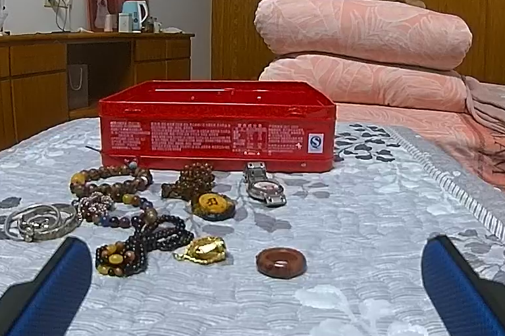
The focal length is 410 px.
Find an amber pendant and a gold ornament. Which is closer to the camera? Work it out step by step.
Amber pendant: pixel (212, 203), depth ~ 31.0 cm
Gold ornament: pixel (203, 248), depth ~ 24.2 cm
Compare the depths: 24.2 < 31.0
Answer: gold ornament
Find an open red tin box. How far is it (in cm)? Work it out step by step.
Pixel: (214, 128)
Endpoints: (99, 123), (334, 128)
Size in pixels = sqrt((334 - 99)**2 + (128 - 123)**2) = 235 px
Actual size ~ 23.9 cm
Depth = focal length * actual size / size in pixels = 410 * 23.9 / 235 = 41.7 cm
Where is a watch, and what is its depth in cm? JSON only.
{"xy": [263, 191], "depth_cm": 33.6}
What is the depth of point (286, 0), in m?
1.20
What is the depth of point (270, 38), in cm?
121.8
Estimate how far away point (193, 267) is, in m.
0.23
